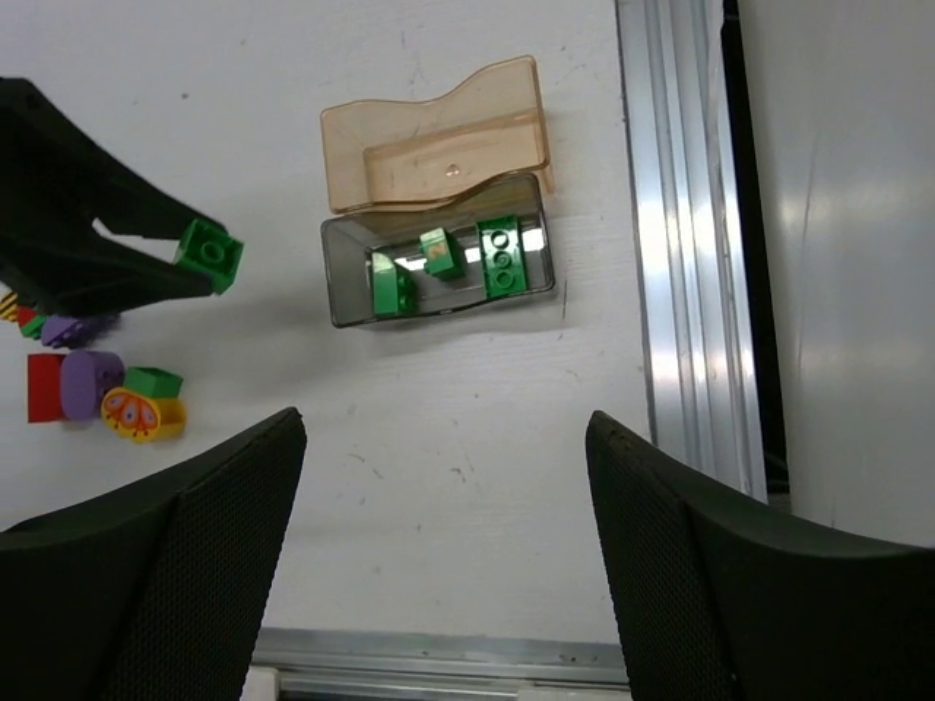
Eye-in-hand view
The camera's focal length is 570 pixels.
Input: What's the depth of the green lego brick near (209, 251) in this frame?
(A) 34 cm
(B) 68 cm
Output: (A) 34 cm
Input: gripper to the green lego brick near (209, 251): go left or go right?
(A) right
(B) left
Output: (B) left
